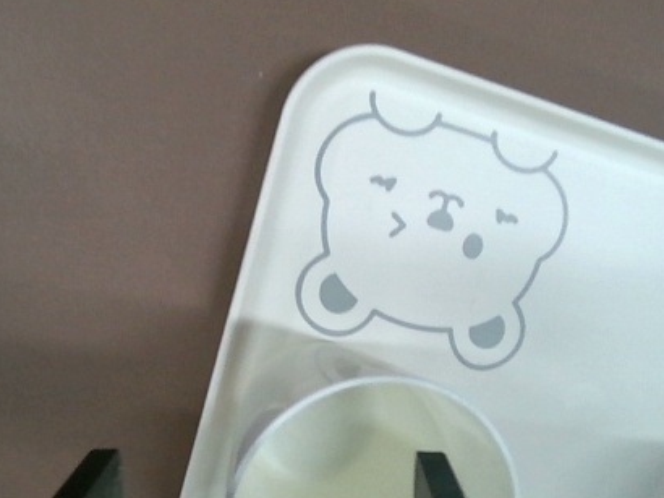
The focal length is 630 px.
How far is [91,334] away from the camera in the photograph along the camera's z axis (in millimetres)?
217

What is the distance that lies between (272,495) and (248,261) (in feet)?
0.263

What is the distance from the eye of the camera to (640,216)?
0.256 m

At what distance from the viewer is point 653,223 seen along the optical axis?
0.257 meters

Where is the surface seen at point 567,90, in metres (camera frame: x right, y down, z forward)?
(0.092, -0.062, 0.249)

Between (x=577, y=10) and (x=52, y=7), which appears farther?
(x=577, y=10)

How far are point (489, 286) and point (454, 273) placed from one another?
0.016 meters

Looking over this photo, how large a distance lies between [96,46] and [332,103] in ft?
0.273

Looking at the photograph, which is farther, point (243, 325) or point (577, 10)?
point (577, 10)

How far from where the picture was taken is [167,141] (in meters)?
0.218

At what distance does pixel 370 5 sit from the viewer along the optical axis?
0.753 feet

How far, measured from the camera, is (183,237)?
221 mm

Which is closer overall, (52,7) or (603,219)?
(52,7)

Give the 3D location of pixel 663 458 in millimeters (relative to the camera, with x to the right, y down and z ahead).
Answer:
(140, 88, 267)

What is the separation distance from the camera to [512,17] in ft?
0.792

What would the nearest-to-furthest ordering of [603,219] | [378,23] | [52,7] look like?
1. [52,7]
2. [378,23]
3. [603,219]

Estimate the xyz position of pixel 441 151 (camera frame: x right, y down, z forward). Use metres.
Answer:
(0.040, -0.036, 0.235)

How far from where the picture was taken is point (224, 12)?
219 millimetres

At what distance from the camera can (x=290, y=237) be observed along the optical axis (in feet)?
0.739

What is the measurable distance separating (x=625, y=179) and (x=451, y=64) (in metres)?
0.084

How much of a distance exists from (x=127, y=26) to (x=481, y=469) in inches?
7.37

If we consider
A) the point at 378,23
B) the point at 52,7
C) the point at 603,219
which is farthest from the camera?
the point at 603,219

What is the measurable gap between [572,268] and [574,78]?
74 mm
